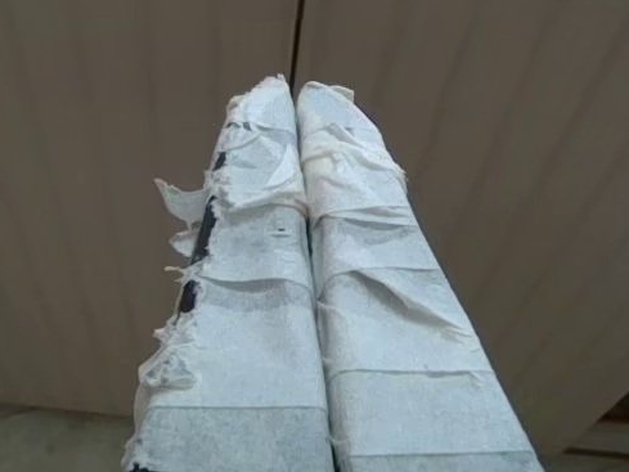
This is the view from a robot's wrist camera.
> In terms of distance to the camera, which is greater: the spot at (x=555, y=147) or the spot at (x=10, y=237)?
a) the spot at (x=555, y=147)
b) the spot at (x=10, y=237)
b)
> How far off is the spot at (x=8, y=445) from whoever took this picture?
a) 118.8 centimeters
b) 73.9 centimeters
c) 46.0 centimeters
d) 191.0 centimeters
a)
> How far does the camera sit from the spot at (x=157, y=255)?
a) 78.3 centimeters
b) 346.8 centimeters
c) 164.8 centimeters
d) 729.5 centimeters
a)
